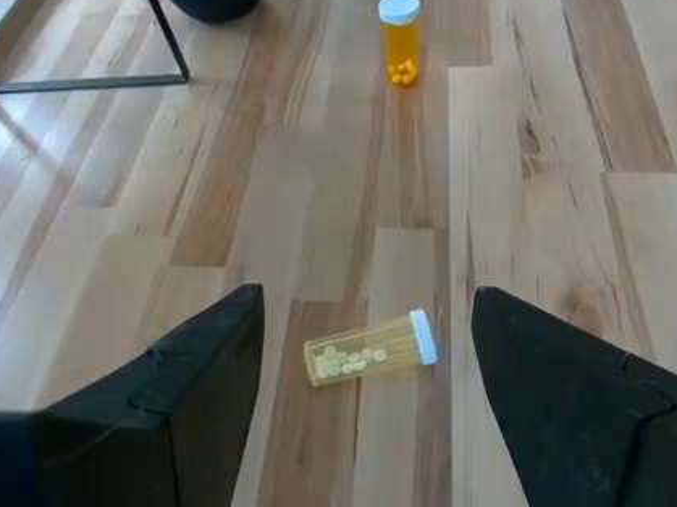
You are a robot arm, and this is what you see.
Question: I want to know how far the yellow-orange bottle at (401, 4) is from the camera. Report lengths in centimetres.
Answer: Looks like 34.4 cm.

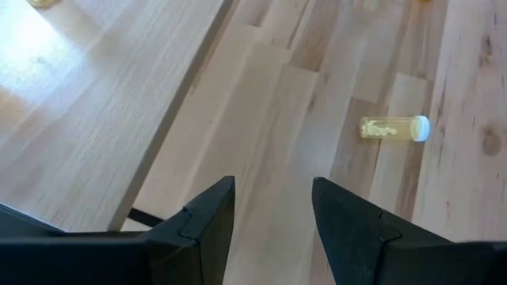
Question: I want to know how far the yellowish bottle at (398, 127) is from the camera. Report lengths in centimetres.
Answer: Looks like 28.0 cm.

